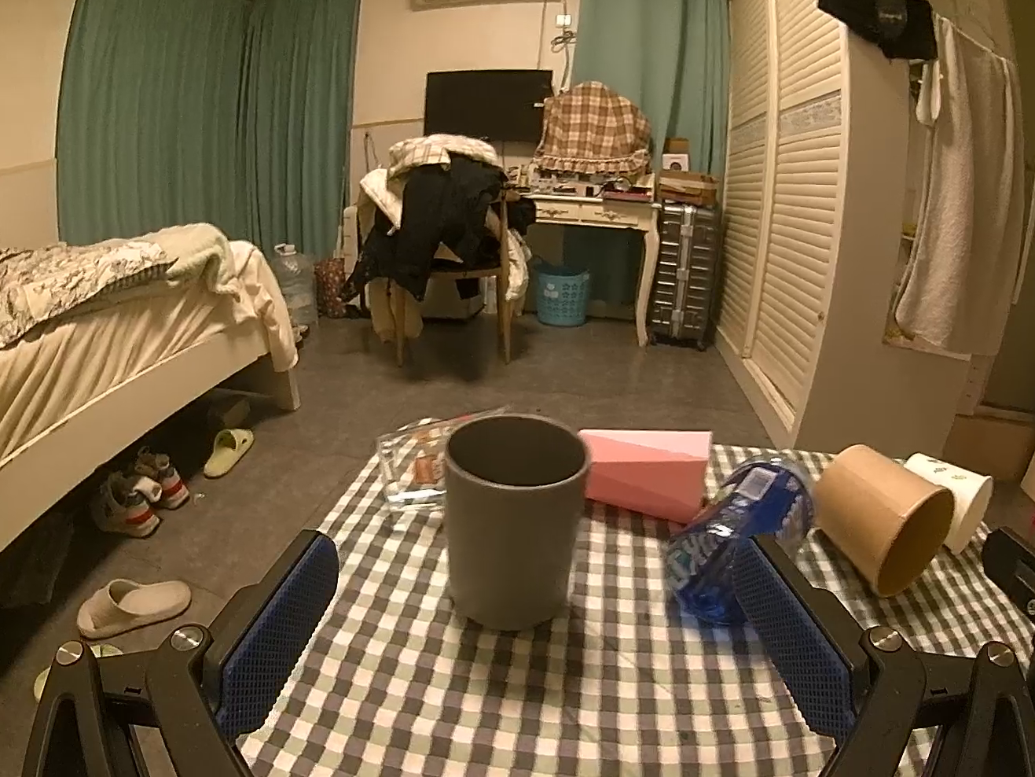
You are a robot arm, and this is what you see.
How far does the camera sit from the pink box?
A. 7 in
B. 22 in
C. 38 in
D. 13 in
D
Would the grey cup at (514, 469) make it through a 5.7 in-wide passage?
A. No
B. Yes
B
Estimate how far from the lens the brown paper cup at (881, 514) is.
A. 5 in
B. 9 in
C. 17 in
B
